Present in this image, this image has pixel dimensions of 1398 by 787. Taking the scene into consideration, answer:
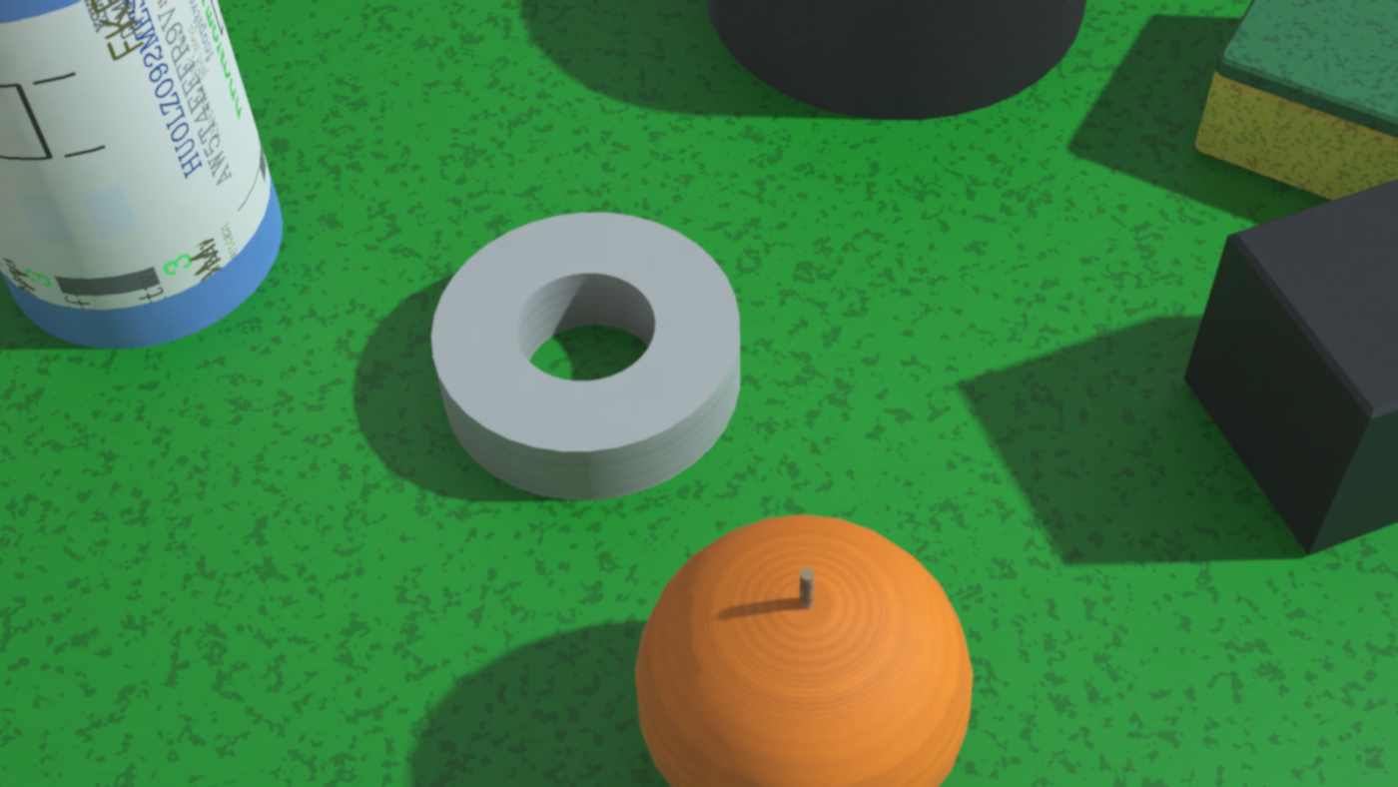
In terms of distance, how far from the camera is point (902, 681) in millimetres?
318

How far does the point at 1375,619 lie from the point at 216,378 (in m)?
0.268

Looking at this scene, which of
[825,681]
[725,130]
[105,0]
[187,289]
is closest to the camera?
[825,681]

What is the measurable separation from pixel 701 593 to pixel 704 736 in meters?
0.026

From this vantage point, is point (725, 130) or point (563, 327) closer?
point (563, 327)

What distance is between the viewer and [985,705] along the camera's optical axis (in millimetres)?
373

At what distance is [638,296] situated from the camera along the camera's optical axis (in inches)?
16.58

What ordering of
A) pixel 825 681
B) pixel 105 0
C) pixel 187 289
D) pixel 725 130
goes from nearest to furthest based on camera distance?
pixel 825 681 → pixel 105 0 → pixel 187 289 → pixel 725 130

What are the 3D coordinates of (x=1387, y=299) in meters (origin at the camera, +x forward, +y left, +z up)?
(0.368, -0.140, 0.019)

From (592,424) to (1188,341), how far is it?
0.476ft

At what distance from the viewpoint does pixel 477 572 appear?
1.299 ft

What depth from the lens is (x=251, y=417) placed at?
16.66 inches

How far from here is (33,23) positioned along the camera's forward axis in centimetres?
35.7

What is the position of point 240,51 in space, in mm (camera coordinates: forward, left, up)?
(500, 127, 95)

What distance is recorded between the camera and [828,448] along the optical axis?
0.414 m

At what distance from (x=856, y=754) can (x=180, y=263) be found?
205mm

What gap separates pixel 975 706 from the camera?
0.373m

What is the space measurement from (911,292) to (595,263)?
78mm

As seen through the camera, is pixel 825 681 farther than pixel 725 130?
No

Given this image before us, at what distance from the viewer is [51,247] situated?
40.8 centimetres

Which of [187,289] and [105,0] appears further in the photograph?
[187,289]

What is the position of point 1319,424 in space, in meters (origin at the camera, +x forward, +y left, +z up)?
(0.370, -0.127, -0.006)

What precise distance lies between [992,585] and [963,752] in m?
0.040
